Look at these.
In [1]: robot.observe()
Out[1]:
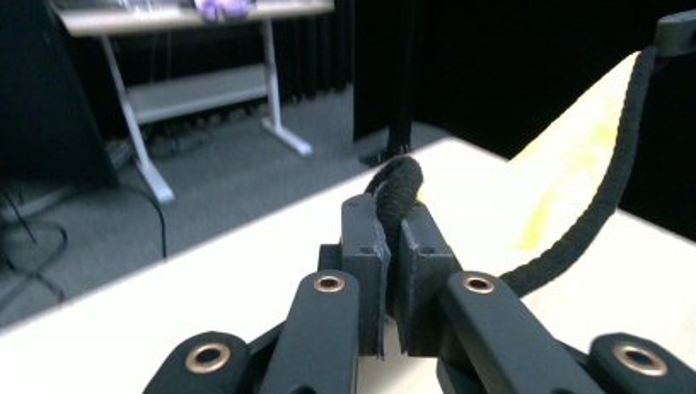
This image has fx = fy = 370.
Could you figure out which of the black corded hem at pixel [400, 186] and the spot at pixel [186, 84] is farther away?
It would be the spot at pixel [186, 84].
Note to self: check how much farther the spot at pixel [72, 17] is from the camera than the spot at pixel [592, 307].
Something like 0.8 m.
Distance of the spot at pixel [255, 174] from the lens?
1.9 m or so.
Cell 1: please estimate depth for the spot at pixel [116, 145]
It's 2.0 m away.
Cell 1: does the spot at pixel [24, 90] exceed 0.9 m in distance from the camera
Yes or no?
yes
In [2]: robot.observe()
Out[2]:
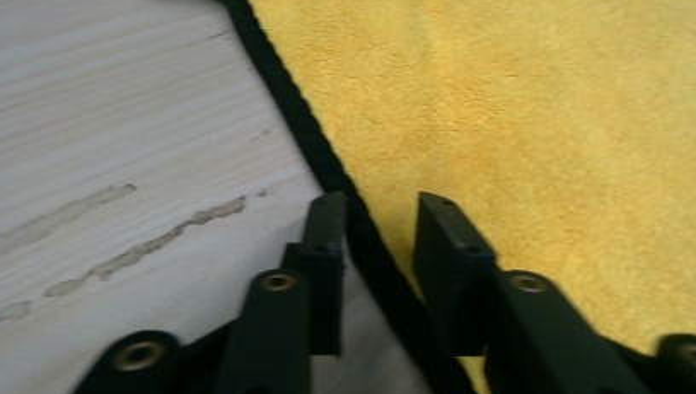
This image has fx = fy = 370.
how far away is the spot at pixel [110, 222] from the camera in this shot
I'd estimate 0.1 m.
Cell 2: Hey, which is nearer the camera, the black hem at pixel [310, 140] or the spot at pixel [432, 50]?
It looks like the black hem at pixel [310, 140] is nearer.
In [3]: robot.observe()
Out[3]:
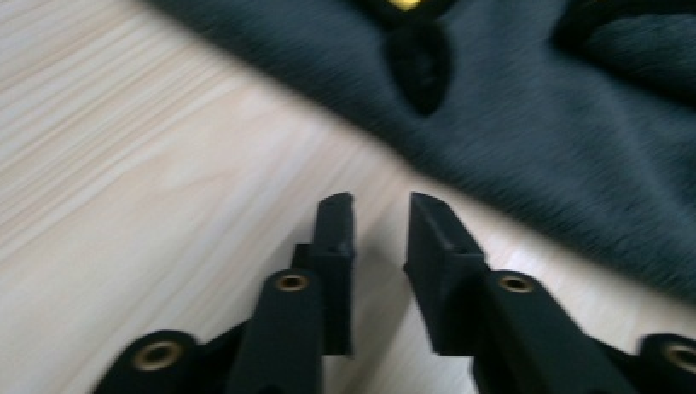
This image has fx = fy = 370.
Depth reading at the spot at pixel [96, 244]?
Estimated at 0.1 m.
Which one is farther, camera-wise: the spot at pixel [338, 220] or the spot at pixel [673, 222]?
The spot at pixel [673, 222] is further away.
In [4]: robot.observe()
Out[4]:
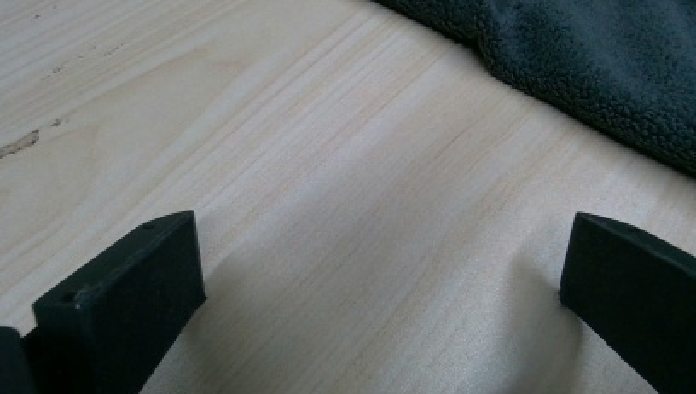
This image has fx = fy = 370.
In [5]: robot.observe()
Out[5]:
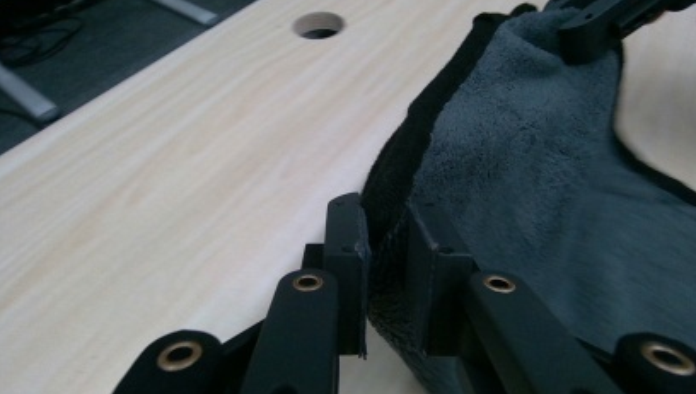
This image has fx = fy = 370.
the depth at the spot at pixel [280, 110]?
0.3 m, roughly.
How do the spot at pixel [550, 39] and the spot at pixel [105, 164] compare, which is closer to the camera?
The nearer one is the spot at pixel [550, 39].
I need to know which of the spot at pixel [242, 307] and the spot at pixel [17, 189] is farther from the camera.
I'd go with the spot at pixel [17, 189].
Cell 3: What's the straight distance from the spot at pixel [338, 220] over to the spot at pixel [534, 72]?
~0.1 m
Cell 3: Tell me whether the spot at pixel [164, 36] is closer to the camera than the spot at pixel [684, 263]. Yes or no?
no
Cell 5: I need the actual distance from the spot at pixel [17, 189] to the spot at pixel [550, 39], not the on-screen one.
Just about 0.3 m.
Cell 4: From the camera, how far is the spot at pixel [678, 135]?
Roughly 0.1 m.
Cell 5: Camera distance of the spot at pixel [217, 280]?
Depth: 0.2 m.
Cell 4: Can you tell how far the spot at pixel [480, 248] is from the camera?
Looks like 0.1 m.
